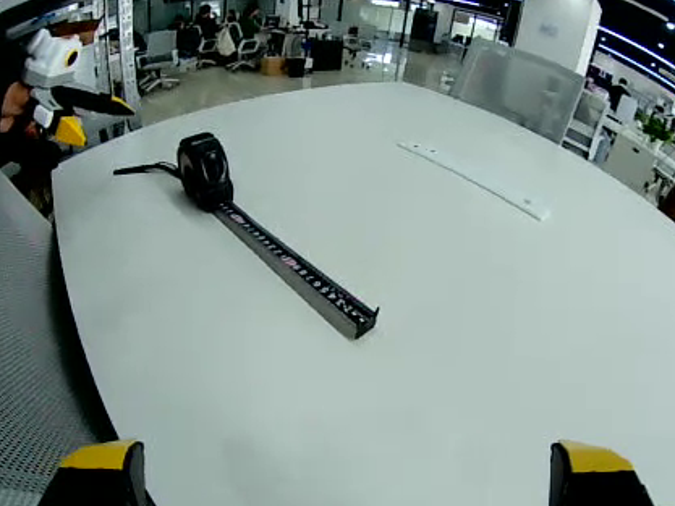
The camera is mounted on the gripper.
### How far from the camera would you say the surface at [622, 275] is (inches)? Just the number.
16.1

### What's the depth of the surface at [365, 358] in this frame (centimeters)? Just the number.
27.0

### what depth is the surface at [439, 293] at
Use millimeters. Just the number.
336

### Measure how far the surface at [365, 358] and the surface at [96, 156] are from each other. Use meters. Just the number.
0.653

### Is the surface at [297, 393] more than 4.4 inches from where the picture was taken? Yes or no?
yes

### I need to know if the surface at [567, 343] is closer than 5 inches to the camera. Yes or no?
no

